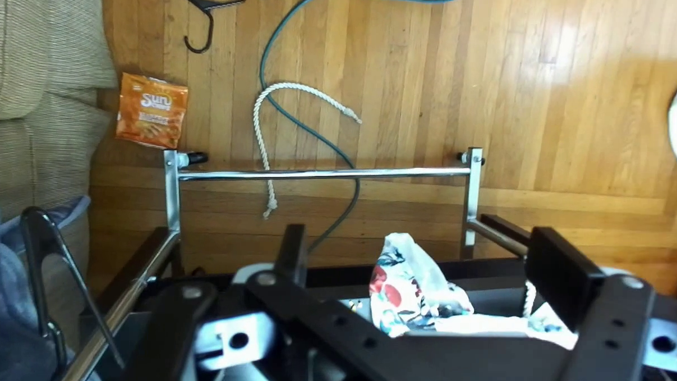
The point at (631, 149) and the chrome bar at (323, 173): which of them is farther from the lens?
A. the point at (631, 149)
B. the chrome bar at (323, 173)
A.
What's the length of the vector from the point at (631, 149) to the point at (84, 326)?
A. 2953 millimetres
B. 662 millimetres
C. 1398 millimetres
C.
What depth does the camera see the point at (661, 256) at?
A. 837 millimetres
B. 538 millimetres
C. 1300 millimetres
C.
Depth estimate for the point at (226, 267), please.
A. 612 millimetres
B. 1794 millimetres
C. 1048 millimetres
C.
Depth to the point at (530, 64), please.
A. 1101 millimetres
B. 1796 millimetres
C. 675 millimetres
A.
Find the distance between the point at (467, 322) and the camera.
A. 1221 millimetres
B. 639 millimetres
B.
